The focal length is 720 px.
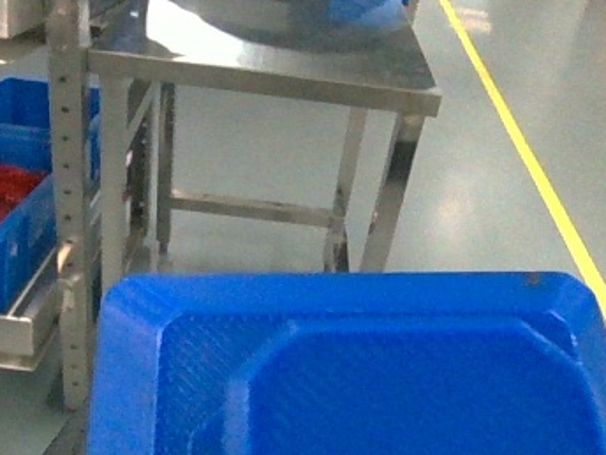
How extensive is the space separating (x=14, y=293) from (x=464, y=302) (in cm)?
124.7

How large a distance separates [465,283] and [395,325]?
0.01m

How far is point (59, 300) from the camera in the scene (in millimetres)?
1291

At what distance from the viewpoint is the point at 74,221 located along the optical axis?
118.6 cm

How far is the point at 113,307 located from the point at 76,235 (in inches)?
46.93

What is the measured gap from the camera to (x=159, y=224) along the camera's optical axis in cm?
193.1

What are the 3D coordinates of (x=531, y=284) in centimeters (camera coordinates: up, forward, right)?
(-0.6, 7.4, 2.3)

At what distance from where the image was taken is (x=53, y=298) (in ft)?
4.11

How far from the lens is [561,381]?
66 mm

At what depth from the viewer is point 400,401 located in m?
0.06

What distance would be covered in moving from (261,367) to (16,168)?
150.9 centimetres

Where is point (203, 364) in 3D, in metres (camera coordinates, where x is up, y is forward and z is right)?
(-0.013, 0.065, -0.009)

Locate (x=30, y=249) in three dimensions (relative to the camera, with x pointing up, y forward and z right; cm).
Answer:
(-4.0, 124.2, -48.6)

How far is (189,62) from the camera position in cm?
107.2

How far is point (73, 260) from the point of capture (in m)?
1.23

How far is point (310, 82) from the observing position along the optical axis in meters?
1.08
